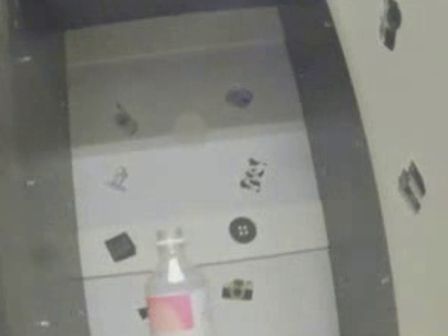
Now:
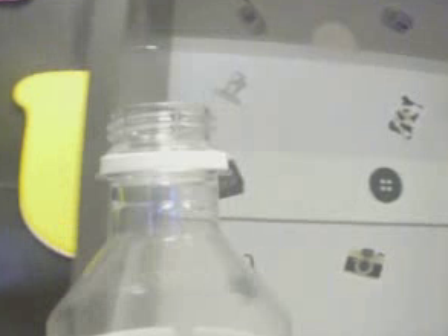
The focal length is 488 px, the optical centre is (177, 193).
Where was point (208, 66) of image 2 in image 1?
[98, 166]
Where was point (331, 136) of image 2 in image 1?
[196, 201]
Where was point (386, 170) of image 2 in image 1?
[241, 218]
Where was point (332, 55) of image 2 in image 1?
[189, 138]
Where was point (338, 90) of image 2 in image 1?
[197, 165]
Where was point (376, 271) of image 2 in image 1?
[248, 294]
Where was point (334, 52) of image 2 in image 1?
[190, 136]
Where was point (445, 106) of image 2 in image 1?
[287, 158]
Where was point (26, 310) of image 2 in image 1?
out of view
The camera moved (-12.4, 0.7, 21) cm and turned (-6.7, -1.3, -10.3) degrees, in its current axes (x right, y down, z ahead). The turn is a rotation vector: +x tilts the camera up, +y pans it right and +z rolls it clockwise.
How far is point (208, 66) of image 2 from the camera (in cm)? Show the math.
Same point in image 1: (98, 166)
Lens distortion: too large to triangulate
Estimated depth ≈ 55.1 cm
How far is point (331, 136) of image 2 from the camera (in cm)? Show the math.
Same point in image 1: (196, 201)
Lens distortion: too large to triangulate
Estimated depth ≈ 53.2 cm
